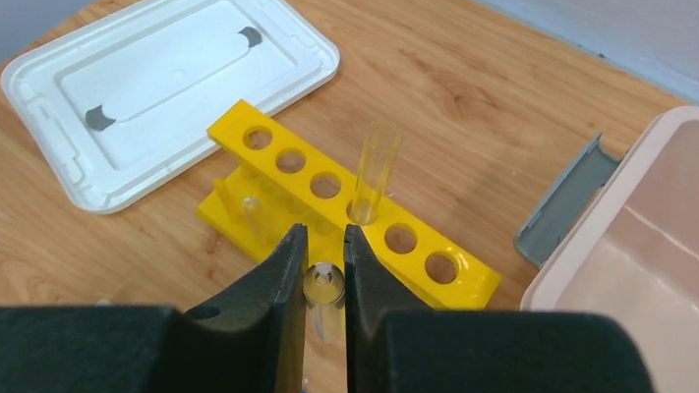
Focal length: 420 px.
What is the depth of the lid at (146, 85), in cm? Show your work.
True span ≈ 29.8 cm
Opposite edges: (41, 150), (284, 1)
Span in pixels = √((284 − 41)² + (150 − 1)²) = 285 px
Depth = focal length × true span ÷ span in pixels = 420 × 29.8 ÷ 285 = 43.9 cm
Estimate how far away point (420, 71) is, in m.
0.47
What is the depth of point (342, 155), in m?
0.41
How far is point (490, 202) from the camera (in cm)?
39.7
